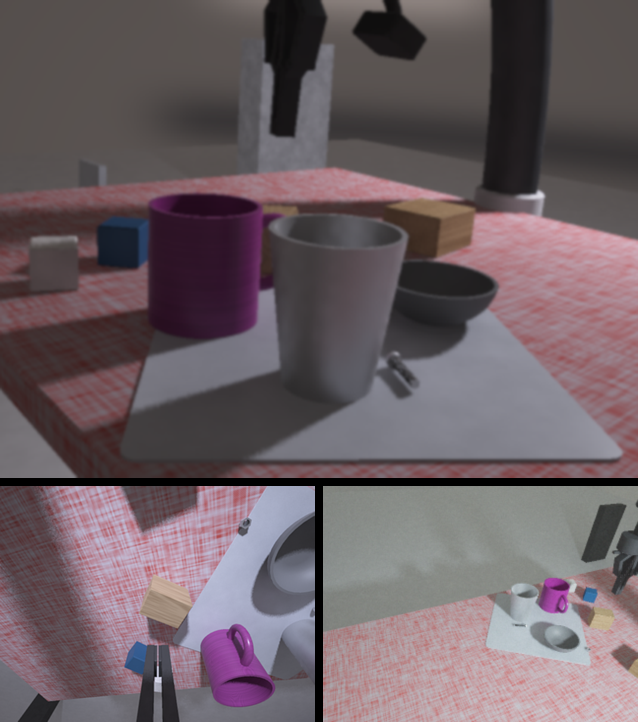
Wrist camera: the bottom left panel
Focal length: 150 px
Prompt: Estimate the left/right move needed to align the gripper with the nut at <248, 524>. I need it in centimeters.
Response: Right 9.7 centimeters

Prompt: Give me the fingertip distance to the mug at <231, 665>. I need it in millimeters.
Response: About 122 millimeters

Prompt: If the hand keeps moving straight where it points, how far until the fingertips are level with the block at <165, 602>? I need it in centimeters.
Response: About 6.4 centimeters

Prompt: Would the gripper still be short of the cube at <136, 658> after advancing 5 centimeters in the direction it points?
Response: Yep

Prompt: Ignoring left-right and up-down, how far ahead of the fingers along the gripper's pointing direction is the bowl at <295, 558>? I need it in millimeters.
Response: About 98 millimeters

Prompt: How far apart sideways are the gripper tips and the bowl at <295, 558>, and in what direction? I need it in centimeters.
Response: Right 16.1 centimeters

